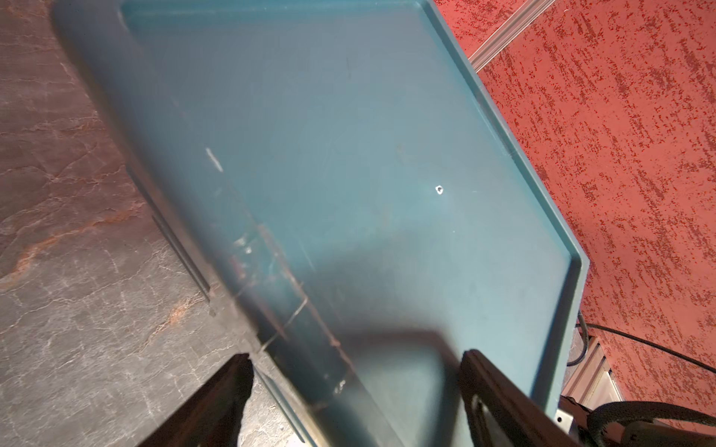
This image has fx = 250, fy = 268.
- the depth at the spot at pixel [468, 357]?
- 9.1cm
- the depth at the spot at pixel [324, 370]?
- 6.7cm
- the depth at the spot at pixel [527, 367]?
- 11.3cm
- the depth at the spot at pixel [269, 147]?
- 7.5cm
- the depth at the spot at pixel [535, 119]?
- 62.5cm
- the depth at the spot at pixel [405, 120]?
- 11.6cm
